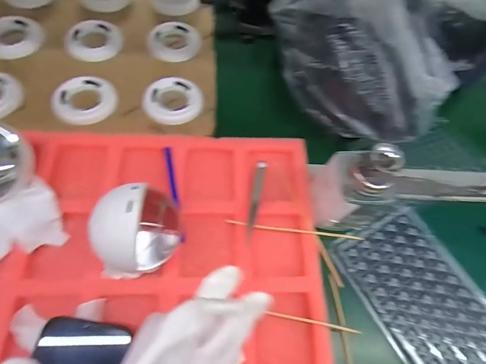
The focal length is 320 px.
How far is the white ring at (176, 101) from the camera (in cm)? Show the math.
Edges: (142, 101), (203, 101)
Real size across the line of sight: about 7.7 cm
Apparent size = 203 - 142 = 61 px
Depth = focal length * real size / apparent size = 320 * 7.7 / 61 = 40.4 cm
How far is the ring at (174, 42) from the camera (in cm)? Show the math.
Edges: (147, 42), (201, 42)
Real size across the line of sight: about 7.7 cm
Apparent size = 201 - 147 = 54 px
Depth = focal length * real size / apparent size = 320 * 7.7 / 54 = 45.6 cm
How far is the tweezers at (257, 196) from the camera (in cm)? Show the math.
Edges: (263, 161), (247, 240)
Real size across the line of sight: about 8.5 cm
Apparent size = sqrt((263 - 247)^2 + (240 - 161)^2) = 81 px
Depth = focal length * real size / apparent size = 320 * 8.5 / 81 = 33.6 cm
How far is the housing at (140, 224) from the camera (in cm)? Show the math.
Edges: (134, 182), (134, 278)
Real size across the line of sight: about 8.3 cm
Apparent size = 278 - 182 = 96 px
Depth = focal length * real size / apparent size = 320 * 8.3 / 96 = 27.7 cm
